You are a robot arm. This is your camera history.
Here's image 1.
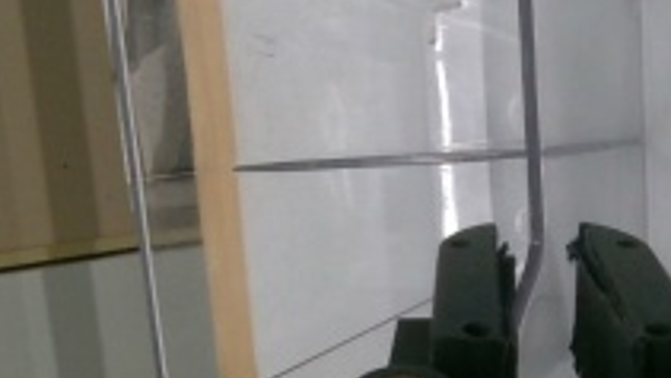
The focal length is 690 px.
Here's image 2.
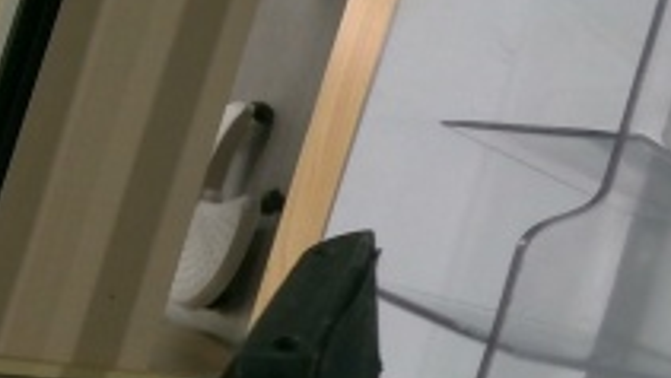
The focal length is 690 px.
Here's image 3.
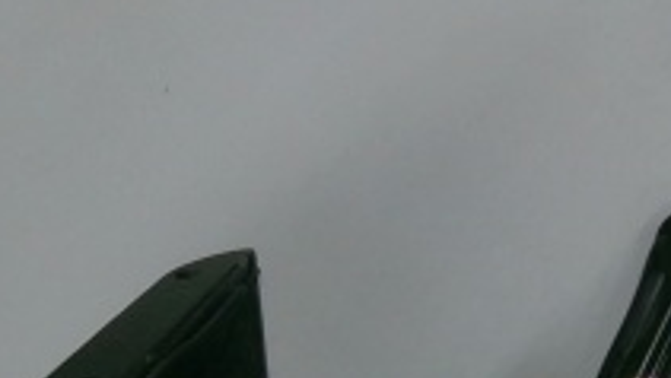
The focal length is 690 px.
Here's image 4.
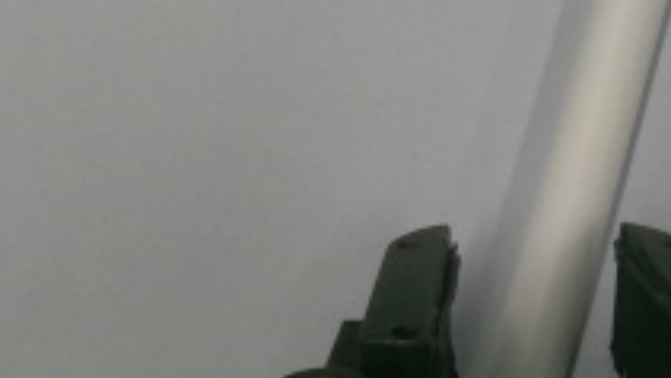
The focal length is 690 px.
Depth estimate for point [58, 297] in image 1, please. 1.30 m
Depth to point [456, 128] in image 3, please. 0.19 m
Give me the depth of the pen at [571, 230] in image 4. 0.10 m
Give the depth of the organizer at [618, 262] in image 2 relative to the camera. 0.11 m
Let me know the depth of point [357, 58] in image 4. 0.14 m
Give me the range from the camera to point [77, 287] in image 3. 0.21 m
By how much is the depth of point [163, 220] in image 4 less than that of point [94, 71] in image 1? 1.25 m
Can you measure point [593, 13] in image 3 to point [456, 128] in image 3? 0.05 m
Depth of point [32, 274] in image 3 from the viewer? 0.21 m
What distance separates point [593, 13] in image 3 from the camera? 0.19 m
